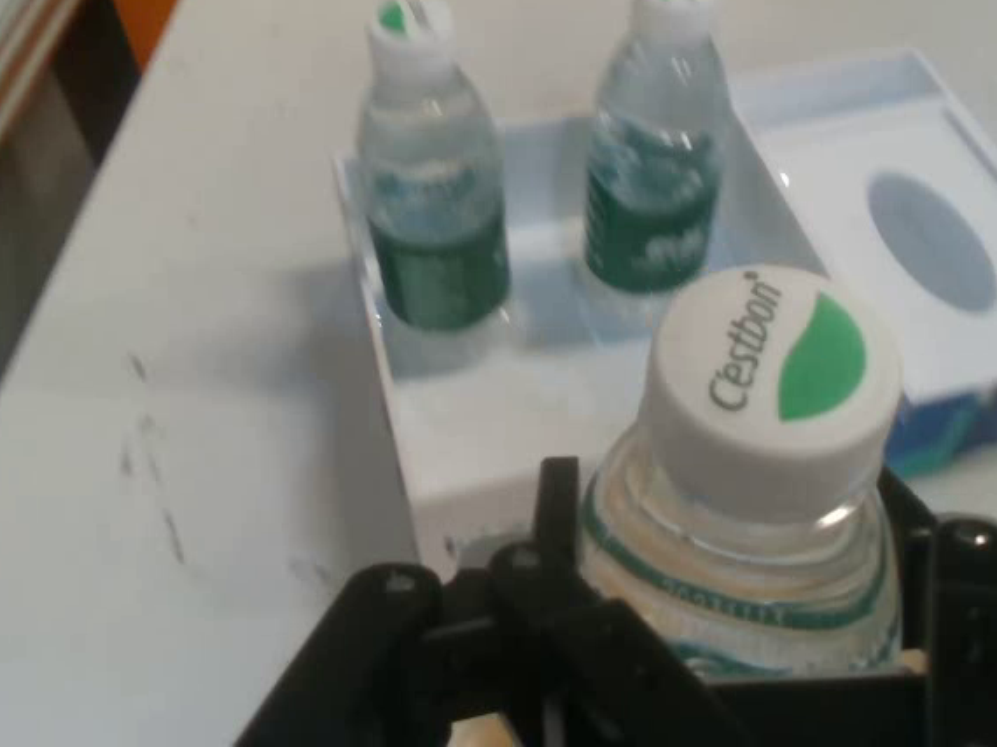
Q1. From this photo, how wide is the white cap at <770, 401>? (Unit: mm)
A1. about 32 mm

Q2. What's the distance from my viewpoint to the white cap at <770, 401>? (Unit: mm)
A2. about 138 mm

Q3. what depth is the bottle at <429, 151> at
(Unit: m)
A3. about 0.399 m

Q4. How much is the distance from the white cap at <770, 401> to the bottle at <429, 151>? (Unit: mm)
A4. about 280 mm

